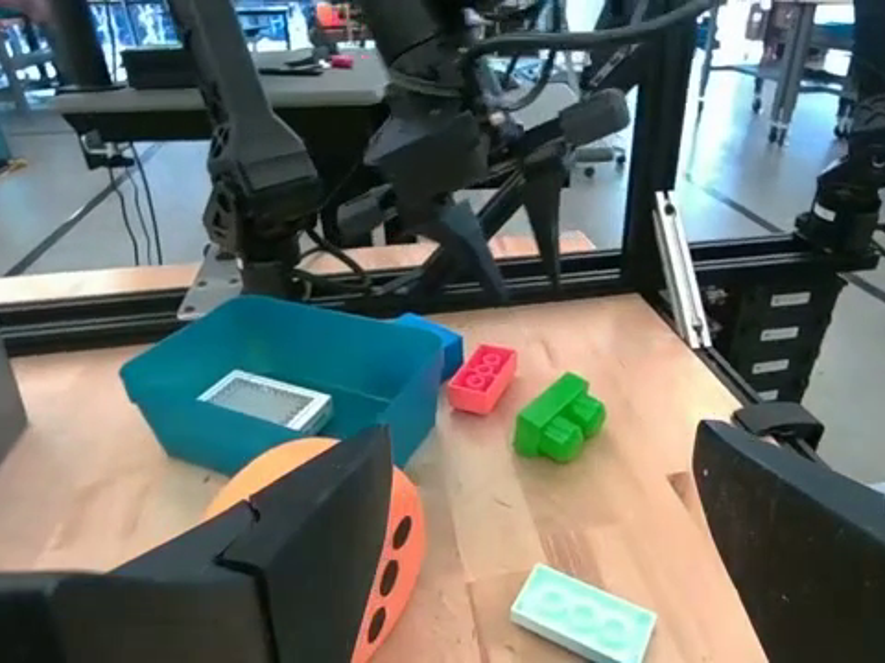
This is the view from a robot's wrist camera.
For an observer opposite the camera and looking at it, does the card at <264, 396> appear to the right of the pale teal block at <581, 612>?
Answer: yes
Which has fewer pixel columns between it and the image's right edge: the pale teal block at <581, 612> or the card at <264, 396>?
Answer: the pale teal block
